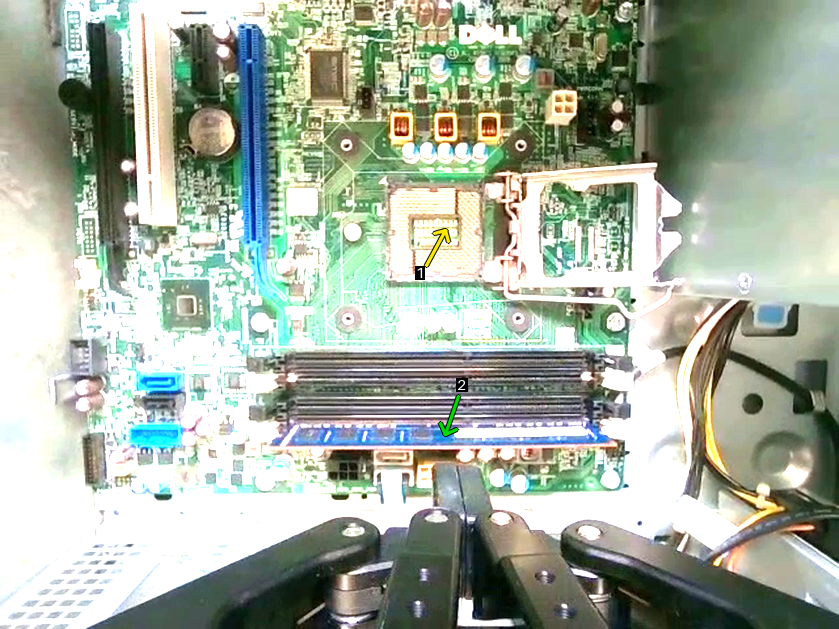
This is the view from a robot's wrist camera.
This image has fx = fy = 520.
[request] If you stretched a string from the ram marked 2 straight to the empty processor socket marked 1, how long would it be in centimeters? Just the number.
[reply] 8.6
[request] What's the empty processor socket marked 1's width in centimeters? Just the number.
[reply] 3.9
